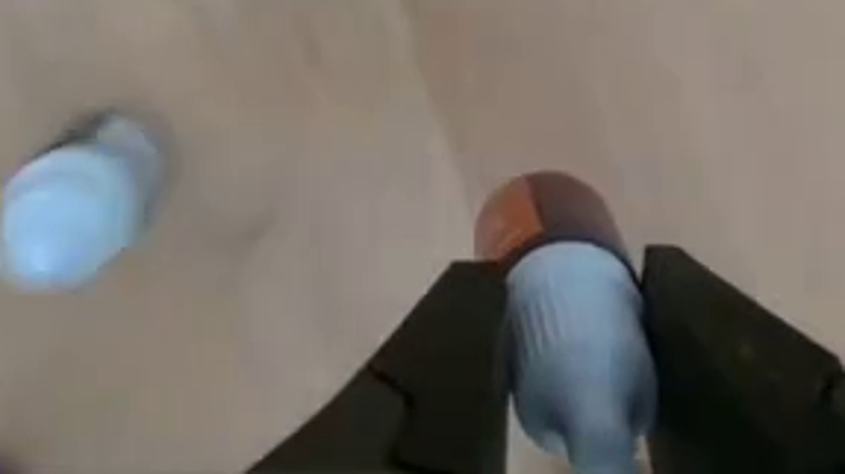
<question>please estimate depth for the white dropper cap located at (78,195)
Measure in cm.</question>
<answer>14.5</answer>
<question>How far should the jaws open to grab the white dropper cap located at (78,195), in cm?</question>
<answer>1.9</answer>
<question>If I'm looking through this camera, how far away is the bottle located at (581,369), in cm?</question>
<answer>9.1</answer>
